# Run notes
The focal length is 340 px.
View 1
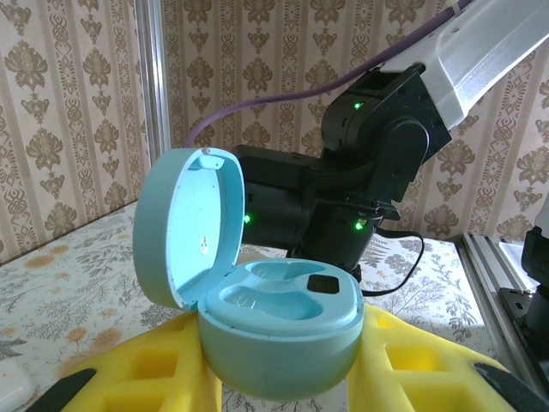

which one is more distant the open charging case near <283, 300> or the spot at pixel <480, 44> the spot at pixel <480, 44>
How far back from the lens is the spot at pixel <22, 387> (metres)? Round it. 0.31 m
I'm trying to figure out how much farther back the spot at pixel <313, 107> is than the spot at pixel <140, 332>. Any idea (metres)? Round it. 0.31 m
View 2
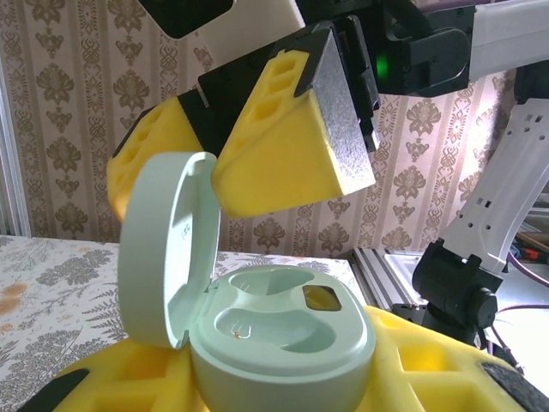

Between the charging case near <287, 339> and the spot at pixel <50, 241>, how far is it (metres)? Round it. 0.73 m
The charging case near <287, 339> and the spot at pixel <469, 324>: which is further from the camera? the spot at pixel <469, 324>
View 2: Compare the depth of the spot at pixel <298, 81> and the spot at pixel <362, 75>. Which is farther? the spot at pixel <362, 75>
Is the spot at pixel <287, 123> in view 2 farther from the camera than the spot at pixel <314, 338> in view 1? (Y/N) Y
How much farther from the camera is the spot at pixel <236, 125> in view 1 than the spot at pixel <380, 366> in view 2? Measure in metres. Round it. 0.72 m
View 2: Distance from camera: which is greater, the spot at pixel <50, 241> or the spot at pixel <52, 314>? the spot at pixel <50, 241>
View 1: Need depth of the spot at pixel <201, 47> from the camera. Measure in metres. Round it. 0.74 m
